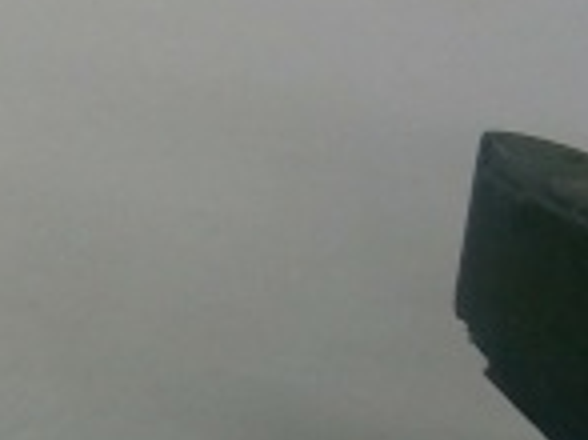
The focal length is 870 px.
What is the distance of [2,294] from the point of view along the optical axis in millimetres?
139

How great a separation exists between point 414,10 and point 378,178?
4.4cm

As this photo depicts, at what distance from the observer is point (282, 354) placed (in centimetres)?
14.0

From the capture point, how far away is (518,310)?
0.098m

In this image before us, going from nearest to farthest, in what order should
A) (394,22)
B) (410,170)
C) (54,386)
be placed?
(54,386), (410,170), (394,22)

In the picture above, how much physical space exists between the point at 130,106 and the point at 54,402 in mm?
61

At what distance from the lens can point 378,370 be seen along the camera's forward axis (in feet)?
0.461

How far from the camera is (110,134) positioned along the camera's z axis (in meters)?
0.160

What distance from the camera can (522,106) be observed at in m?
0.175

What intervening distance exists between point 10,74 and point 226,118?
4.4cm

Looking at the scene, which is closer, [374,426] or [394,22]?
[374,426]

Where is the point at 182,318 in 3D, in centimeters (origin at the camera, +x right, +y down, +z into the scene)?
(-1.8, 1.6, 14.1)

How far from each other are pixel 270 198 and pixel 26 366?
0.170ft

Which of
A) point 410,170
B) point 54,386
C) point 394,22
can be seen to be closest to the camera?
point 54,386

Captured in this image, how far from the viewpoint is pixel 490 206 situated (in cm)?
10.1

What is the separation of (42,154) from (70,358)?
1.65 inches

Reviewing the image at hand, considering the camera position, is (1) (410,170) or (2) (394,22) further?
(2) (394,22)

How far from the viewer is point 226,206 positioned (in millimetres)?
154

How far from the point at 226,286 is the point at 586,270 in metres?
0.069

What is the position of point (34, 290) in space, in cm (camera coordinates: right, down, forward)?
(-4.3, 1.2, 14.0)

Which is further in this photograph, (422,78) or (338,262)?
(422,78)

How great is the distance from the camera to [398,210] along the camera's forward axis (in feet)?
0.519

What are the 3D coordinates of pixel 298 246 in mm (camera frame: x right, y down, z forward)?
(0, 4, 151)
